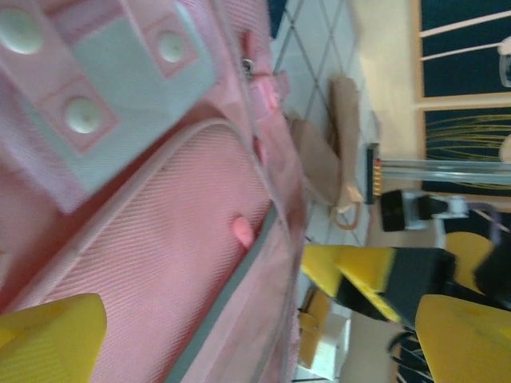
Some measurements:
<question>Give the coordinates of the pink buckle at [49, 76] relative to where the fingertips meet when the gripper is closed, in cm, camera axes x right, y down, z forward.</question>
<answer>[-7.7, -7.8, 2.2]</answer>
